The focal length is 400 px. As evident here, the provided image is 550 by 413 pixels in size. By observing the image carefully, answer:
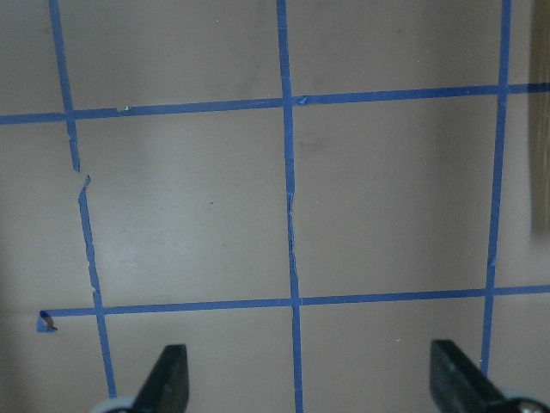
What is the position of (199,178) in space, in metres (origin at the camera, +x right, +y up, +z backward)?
(-0.088, 0.034, -0.461)

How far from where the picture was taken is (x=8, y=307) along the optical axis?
49.7 cm

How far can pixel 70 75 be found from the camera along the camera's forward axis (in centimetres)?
43.5

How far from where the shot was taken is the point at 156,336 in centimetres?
50.6

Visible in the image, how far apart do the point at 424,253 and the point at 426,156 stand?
117 mm

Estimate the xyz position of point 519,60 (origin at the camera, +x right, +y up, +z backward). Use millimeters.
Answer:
(264, 160, -431)

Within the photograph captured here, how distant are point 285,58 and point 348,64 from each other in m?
0.068

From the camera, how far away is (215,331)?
50.6 cm

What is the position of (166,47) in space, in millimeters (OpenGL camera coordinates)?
(-118, 172, -429)

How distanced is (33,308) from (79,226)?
0.126 m

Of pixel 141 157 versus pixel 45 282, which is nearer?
pixel 141 157

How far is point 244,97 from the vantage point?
44.0 centimetres

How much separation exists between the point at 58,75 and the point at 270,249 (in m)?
0.305

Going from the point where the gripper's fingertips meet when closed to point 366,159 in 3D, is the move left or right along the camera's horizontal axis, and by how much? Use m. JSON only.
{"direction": "right", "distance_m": 0.091}

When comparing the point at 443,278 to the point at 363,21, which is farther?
the point at 443,278

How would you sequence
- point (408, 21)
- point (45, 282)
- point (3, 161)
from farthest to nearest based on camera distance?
point (45, 282) → point (3, 161) → point (408, 21)

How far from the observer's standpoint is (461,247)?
18.90 inches

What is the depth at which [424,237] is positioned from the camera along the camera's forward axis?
1.566 feet

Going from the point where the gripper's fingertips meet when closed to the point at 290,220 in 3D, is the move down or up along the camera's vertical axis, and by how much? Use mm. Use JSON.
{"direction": "up", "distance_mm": 43}

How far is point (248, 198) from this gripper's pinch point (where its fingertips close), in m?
0.317

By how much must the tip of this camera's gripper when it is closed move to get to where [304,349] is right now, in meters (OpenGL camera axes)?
(0.024, -0.124, -0.352)

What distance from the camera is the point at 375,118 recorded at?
0.445 metres

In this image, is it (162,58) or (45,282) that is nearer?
(162,58)

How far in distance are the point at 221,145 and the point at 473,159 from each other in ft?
0.948

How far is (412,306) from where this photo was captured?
0.498 metres

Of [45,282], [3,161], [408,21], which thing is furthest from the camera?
[45,282]

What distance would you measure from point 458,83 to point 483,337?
31.8cm
